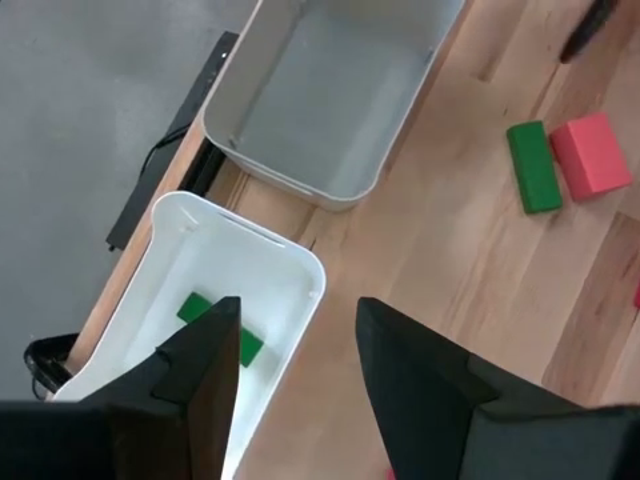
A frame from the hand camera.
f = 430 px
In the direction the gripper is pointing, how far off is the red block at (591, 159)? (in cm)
23.6 centimeters
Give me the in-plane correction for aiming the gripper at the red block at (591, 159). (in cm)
23.9 centimeters right, 0.4 centimeters up
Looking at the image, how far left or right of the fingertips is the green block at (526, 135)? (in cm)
20.2 centimeters right
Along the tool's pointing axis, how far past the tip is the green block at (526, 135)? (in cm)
26.6 centimeters
